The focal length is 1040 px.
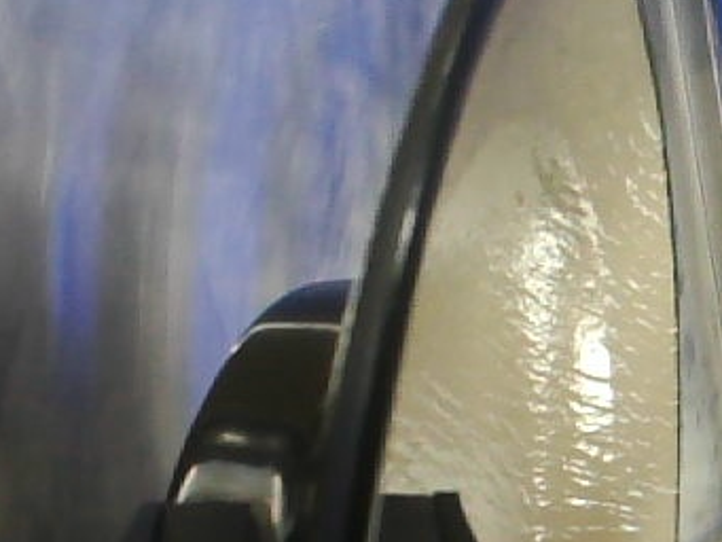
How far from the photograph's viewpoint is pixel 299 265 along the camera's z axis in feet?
1.006

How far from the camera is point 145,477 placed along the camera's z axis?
241 millimetres

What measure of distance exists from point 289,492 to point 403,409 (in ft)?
0.203

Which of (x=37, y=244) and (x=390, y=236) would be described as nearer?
(x=390, y=236)

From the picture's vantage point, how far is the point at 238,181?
0.959 feet

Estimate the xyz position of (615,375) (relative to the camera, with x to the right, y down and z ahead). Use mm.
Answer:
(54, 23, 227)

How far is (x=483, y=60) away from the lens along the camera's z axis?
0.427ft

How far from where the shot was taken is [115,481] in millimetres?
233

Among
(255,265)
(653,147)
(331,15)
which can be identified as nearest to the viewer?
(653,147)

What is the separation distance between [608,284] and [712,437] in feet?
1.405

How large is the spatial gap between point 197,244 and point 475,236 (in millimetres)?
113

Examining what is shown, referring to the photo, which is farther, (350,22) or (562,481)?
(350,22)

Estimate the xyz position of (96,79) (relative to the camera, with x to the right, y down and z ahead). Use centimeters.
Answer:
(-6.4, -4.6, 25.3)

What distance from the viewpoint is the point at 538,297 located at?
204 mm

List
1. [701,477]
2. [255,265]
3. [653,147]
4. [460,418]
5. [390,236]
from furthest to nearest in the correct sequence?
[701,477], [255,265], [653,147], [460,418], [390,236]

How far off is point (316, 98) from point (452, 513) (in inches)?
9.77

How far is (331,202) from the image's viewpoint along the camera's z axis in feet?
1.073

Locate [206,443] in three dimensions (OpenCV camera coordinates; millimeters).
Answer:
(-17, 19, 114)

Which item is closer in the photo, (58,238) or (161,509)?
(161,509)

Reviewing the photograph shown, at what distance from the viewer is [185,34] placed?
288mm

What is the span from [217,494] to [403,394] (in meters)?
0.059

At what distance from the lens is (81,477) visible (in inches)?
8.91

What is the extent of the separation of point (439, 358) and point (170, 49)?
0.478 ft
